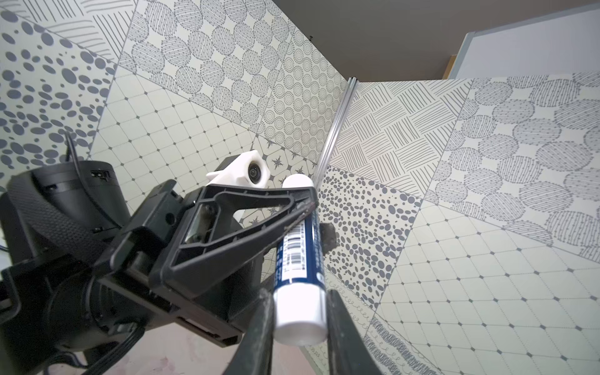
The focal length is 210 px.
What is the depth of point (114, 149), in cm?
47.8
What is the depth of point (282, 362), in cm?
65.1
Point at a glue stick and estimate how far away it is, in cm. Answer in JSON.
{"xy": [298, 296], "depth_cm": 8.5}
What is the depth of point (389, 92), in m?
0.74
